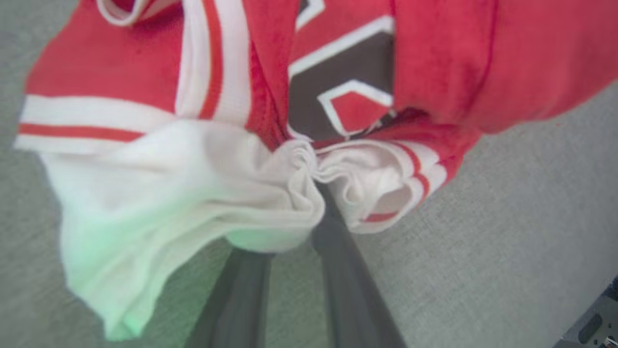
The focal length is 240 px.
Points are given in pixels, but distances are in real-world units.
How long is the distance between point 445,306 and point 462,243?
3.0cm

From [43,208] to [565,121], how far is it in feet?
0.828

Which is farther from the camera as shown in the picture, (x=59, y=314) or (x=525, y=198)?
(x=525, y=198)

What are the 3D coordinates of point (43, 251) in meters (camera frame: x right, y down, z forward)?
(-0.108, 0.035, 0.090)

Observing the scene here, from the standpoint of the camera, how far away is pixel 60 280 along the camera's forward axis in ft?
0.293

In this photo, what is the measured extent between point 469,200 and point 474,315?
56mm

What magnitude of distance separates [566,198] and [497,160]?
5.0 centimetres

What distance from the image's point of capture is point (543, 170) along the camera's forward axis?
0.116 metres

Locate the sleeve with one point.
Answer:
[159, 193]

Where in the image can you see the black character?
(338, 68)

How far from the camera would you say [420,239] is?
0.106 metres

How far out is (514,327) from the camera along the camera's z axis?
0.113 m

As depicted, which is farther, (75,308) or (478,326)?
(478,326)

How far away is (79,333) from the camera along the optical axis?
0.291 feet

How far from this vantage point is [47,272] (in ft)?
0.294

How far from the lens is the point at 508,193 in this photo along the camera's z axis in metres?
0.113

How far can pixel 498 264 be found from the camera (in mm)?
112

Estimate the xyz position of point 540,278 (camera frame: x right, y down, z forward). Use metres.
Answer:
(0.123, 0.058, 0.116)
